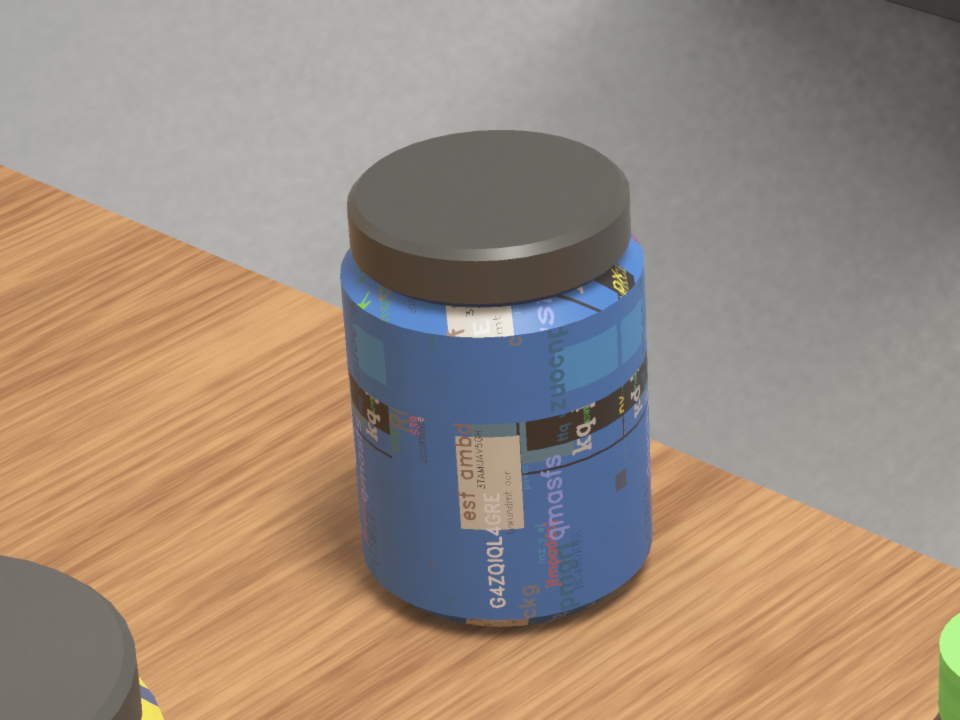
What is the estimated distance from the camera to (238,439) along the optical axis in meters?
0.868

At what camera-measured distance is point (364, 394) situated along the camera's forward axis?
0.767 metres

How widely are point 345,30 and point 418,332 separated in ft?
7.249

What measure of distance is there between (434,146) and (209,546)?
0.121 meters

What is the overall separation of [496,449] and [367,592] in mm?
68

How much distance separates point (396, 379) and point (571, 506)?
0.052 m

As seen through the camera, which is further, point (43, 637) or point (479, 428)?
point (479, 428)

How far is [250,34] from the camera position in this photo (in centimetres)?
293.4

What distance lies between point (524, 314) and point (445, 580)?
0.074 meters

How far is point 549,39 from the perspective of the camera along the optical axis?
2.890 m

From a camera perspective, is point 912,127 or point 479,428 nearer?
point 479,428

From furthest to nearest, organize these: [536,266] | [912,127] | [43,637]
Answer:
[912,127]
[536,266]
[43,637]

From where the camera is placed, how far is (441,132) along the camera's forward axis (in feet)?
8.971

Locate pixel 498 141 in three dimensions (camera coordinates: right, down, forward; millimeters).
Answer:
(4, -52, 781)

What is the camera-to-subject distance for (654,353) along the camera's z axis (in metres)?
2.387

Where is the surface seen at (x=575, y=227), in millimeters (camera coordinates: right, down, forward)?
(22, -30, 740)

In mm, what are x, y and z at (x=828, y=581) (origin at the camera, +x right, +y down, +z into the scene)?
(85, 54, 795)

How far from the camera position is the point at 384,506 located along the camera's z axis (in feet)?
2.550

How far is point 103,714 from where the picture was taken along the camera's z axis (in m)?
0.567

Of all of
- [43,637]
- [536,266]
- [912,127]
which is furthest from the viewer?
[912,127]

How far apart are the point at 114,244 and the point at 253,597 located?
0.660 feet

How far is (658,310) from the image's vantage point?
2444mm
